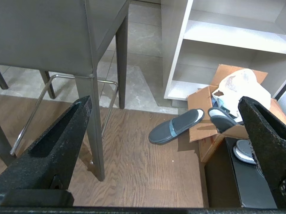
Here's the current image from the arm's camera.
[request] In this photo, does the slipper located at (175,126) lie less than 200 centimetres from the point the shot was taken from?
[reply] yes
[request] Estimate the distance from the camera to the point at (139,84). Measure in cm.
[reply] About 125.5 centimetres.
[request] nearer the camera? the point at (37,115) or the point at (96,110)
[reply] Looks like the point at (96,110).
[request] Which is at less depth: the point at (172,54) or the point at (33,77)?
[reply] The point at (172,54) sits closer.
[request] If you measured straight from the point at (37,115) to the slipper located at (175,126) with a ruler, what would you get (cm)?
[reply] Around 69.7 centimetres.
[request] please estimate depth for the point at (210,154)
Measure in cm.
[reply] Around 83.2 centimetres.
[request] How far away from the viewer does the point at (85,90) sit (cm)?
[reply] The camera is 46.0 centimetres from the point at (85,90).
